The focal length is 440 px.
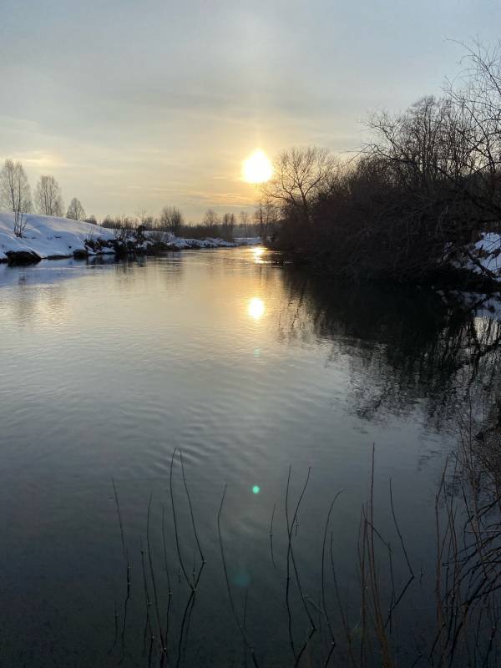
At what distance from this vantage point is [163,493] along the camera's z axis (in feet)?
16.5

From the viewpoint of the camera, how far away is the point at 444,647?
123 inches

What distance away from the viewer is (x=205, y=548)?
4.16 m

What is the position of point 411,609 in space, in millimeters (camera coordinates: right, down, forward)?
(1265, 2165, 3496)

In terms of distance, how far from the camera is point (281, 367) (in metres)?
9.74

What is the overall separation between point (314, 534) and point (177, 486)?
169cm

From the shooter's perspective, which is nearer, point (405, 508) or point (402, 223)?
point (405, 508)

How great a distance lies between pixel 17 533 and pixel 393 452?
465cm

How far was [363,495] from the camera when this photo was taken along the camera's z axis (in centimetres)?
509

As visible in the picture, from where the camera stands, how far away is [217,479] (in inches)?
208

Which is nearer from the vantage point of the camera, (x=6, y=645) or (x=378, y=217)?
(x=6, y=645)

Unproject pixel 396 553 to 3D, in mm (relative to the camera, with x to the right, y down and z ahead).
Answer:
(1352, 2033, 4121)

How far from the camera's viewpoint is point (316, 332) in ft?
44.7

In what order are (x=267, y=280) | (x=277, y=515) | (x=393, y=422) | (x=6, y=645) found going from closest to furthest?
1. (x=6, y=645)
2. (x=277, y=515)
3. (x=393, y=422)
4. (x=267, y=280)

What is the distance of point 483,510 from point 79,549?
406 centimetres

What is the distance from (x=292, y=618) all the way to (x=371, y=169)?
10.8 m

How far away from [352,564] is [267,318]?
1186 centimetres

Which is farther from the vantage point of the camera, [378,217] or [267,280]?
[267,280]

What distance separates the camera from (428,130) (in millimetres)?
12672

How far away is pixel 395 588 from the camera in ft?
12.2

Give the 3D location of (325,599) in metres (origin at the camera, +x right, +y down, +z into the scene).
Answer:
(0.60, 2.15, 3.59)

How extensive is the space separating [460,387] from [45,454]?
7.61 m

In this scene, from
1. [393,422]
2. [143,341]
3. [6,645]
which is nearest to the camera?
[6,645]
